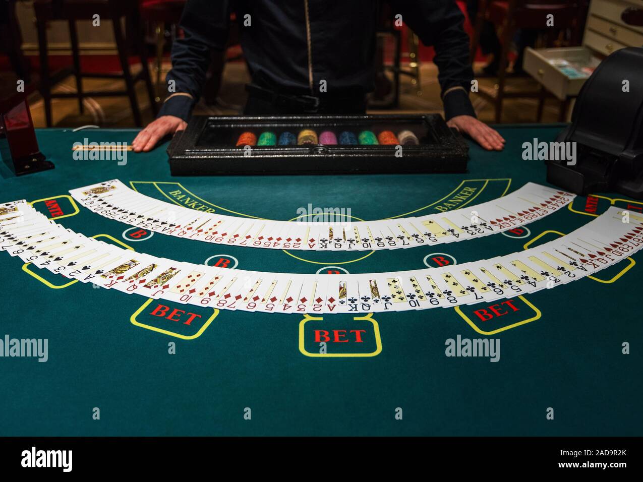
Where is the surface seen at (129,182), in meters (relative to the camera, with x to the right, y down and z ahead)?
(-0.59, -0.18, 1.69)

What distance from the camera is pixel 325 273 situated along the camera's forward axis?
123cm

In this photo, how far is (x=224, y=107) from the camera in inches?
220

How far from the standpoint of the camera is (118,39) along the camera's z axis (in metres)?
4.30

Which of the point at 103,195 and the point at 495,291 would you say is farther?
the point at 103,195

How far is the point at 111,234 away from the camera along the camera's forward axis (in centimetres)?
140

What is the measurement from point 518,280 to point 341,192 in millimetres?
599

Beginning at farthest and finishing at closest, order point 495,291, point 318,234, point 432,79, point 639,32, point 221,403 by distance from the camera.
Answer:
point 432,79 → point 639,32 → point 318,234 → point 495,291 → point 221,403

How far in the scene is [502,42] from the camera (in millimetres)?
4338

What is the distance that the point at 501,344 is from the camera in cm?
101

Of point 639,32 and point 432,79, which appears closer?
point 639,32

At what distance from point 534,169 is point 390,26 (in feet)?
12.8

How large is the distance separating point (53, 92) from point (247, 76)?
2.20 meters

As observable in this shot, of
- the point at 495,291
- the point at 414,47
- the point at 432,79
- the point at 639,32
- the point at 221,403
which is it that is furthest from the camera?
the point at 432,79

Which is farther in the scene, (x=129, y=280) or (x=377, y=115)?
(x=377, y=115)

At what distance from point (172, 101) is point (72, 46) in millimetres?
3310

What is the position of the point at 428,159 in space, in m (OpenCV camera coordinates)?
(0.32, -0.25, 1.67)

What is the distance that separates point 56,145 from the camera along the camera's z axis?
1.96 metres

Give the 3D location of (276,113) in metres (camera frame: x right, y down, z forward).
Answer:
(-0.20, -0.56, 2.43)

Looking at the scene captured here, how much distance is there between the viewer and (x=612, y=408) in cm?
86

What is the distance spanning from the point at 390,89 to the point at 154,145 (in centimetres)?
415

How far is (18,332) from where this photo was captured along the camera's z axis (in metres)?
1.05

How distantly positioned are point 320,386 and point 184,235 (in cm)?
64
